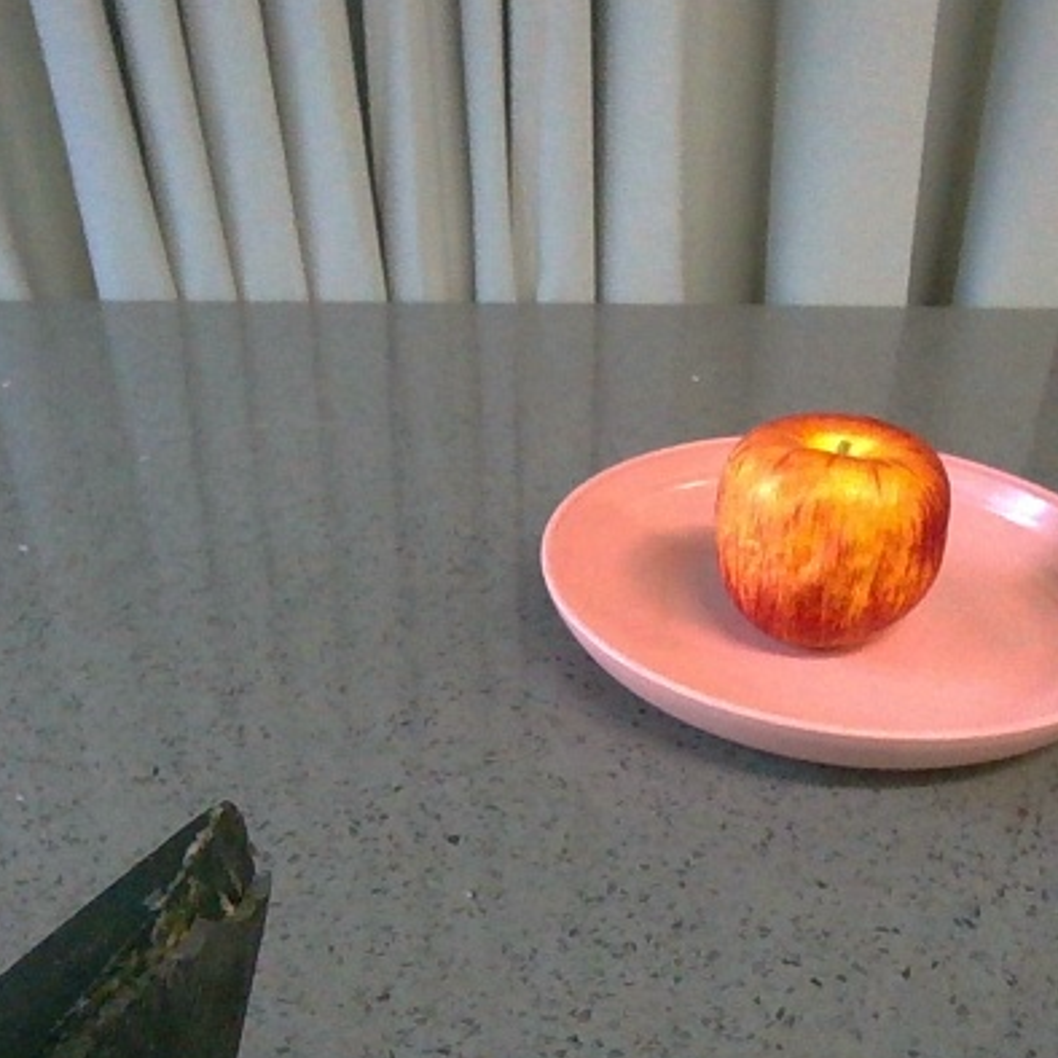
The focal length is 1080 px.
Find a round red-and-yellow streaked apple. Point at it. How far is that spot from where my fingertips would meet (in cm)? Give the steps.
Where the fingertips would meet: pixel (681, 819), depth ≈ 10.2 cm
Round red-and-yellow streaked apple: pixel (836, 503), depth ≈ 29.3 cm
Ahead = object depth - fingertip depth = 29.3 - 10.2 = 19.1 cm
Right of the fingertips ≈ 5.9 cm
Down from the fingertips ≈ -4.6 cm
Straight-line distance = sqrt(ahead^2 + right^2 + down^2) = sqrt(19.1^2 + 5.9^2 + (-4.6)^2) = 20.5 cm
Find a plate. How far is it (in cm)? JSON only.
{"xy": [1045, 618], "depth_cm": 34.5}
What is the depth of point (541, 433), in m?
0.509
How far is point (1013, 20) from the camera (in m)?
0.637
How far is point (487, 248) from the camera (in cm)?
70.3
